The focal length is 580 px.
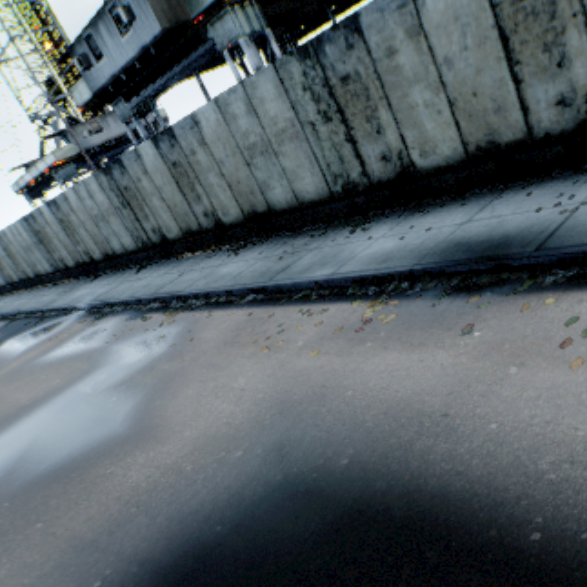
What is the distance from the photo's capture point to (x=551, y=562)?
299 cm

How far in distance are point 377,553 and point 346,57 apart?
9302mm

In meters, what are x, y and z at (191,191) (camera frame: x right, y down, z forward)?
(-2.76, -2.76, 17.21)

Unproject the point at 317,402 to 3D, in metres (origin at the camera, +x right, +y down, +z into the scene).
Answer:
(0.27, 1.19, 6.13)

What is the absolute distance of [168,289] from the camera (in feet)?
49.8

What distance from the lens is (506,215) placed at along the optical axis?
8222mm

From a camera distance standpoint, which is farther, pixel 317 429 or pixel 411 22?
pixel 411 22

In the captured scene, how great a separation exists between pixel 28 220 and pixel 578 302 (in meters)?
28.4

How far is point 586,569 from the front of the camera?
9.34 feet

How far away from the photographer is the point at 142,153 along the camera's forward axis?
711 inches

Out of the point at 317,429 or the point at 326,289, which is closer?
the point at 317,429

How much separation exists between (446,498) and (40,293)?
29.7 metres

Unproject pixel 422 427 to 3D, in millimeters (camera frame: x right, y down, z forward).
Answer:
(1112, 1161, 4777)

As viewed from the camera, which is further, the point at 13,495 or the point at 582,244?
the point at 13,495

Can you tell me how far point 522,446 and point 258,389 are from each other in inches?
150

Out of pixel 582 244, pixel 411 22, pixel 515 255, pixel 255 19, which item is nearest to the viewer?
pixel 582 244

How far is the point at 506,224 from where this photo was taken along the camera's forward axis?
7871mm

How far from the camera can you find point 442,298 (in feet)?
23.2

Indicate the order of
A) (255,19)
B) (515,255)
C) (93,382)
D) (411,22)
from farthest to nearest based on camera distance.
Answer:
(255,19) > (93,382) > (411,22) > (515,255)

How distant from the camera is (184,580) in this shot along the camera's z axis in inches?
175

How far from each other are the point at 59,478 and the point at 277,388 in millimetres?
3108

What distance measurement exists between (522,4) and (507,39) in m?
0.48

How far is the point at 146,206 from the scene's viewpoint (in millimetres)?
19732
